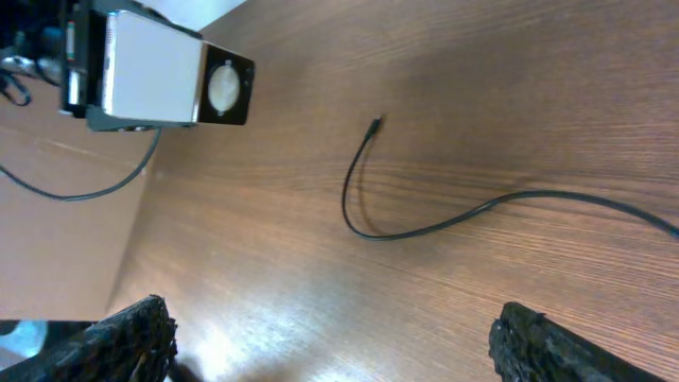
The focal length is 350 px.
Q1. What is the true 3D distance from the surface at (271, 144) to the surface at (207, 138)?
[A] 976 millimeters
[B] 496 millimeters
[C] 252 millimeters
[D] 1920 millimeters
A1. [C] 252 millimeters

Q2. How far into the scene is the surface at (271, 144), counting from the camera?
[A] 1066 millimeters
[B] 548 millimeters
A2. [B] 548 millimeters

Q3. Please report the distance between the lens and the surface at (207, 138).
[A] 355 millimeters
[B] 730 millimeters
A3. [B] 730 millimeters

